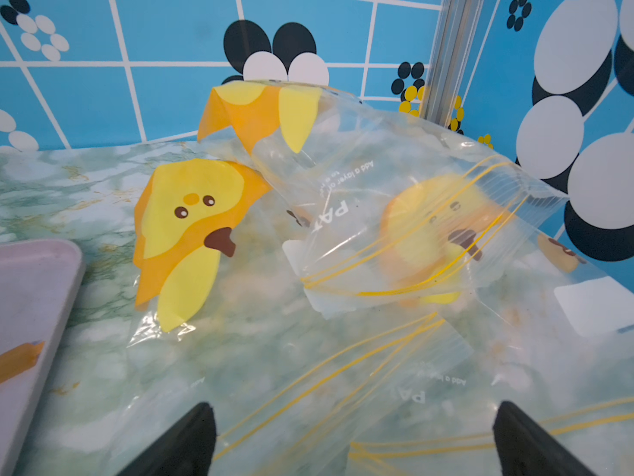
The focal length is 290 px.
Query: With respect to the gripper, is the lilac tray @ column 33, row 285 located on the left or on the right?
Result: Going by the photo, left.
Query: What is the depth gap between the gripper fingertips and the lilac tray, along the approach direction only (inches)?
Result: Roughly 4.0 in.
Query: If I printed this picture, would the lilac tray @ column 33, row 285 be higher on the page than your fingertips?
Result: Yes.
